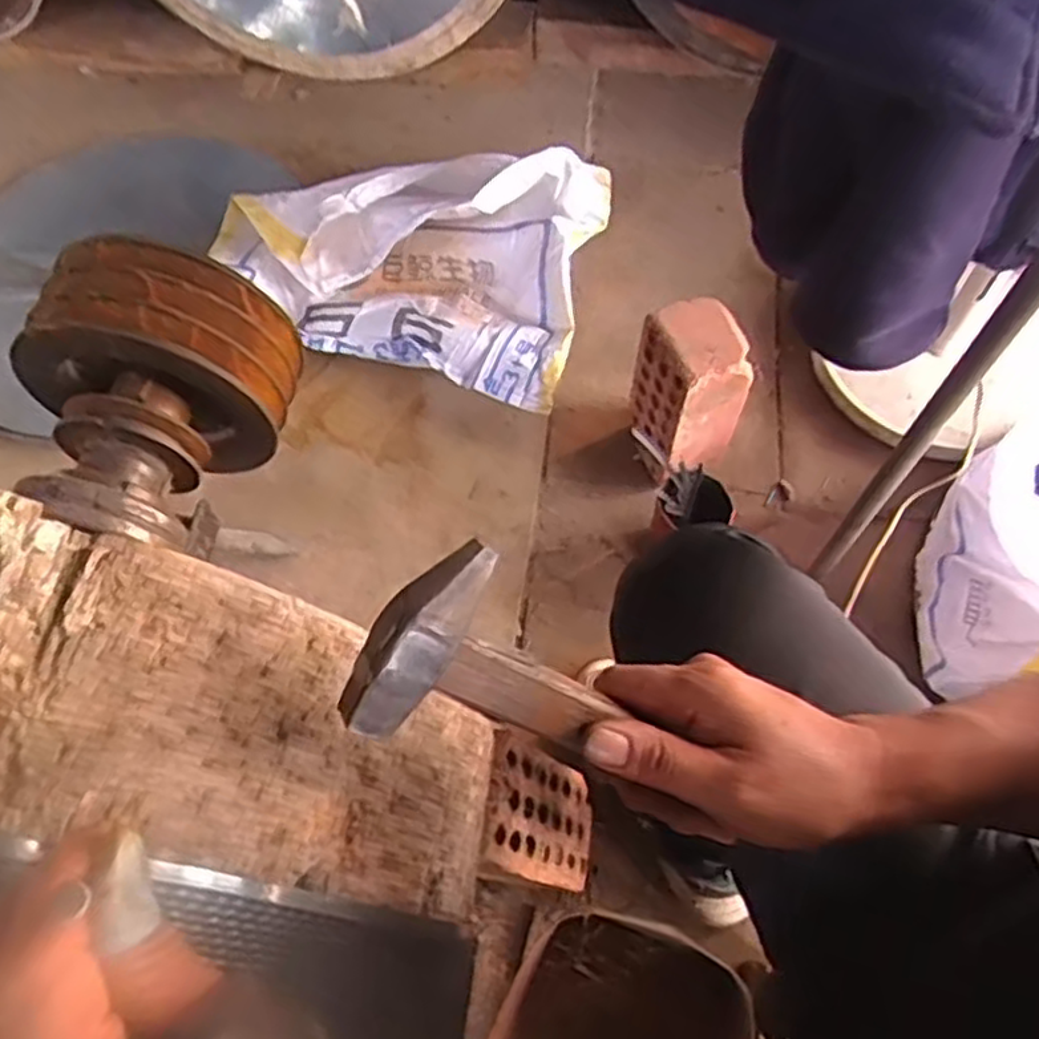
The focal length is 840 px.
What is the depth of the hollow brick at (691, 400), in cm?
99.9
